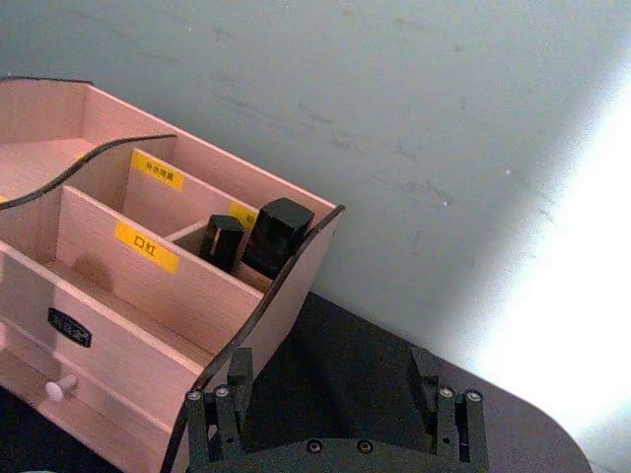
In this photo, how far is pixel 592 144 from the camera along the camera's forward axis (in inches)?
13.26

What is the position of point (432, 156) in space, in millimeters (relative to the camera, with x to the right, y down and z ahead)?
(116, -79, 378)

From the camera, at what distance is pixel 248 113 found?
1.366 feet

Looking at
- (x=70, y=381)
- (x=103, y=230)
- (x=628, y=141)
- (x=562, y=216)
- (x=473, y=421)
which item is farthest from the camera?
(x=562, y=216)

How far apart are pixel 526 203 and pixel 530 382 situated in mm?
209

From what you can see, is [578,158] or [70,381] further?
[578,158]

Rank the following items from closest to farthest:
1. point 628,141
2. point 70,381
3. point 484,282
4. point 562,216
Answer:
point 70,381
point 628,141
point 562,216
point 484,282

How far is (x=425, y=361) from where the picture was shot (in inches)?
5.92

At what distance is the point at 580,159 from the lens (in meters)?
0.343

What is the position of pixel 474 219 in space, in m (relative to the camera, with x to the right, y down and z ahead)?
(0.161, -0.018, 0.387)

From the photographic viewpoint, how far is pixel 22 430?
22.0cm

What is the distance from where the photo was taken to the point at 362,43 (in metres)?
0.361

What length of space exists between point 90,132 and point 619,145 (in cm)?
48.7

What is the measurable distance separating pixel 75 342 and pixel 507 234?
0.370 m

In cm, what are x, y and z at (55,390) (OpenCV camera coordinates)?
(-14.7, 8.8, 22.0)

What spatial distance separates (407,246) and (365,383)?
5.91 inches

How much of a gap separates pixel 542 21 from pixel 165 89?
14.76 inches

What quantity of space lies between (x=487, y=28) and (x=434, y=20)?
1.78 inches

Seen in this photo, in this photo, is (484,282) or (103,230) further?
(484,282)

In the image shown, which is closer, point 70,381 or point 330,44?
point 70,381

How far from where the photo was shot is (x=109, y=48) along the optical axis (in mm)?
437

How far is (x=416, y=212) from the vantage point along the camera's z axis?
40.1 cm

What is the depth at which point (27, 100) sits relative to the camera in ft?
1.053
